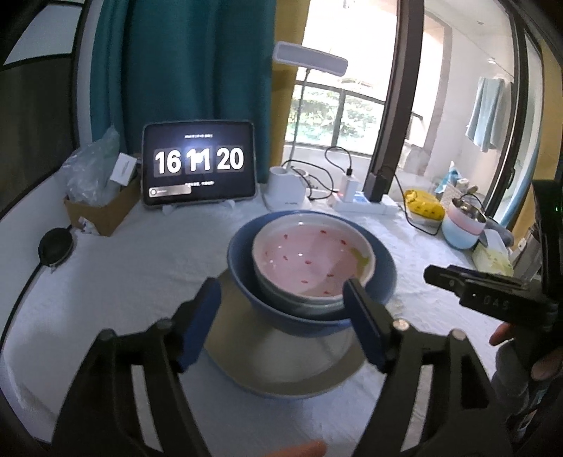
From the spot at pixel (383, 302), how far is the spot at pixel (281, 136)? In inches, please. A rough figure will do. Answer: 17 in.
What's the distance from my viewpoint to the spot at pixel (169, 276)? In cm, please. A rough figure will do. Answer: 27 cm.
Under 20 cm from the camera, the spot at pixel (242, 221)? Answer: No.
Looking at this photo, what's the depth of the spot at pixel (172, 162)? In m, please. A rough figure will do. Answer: 0.39 m.
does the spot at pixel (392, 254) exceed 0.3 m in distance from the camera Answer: Yes.
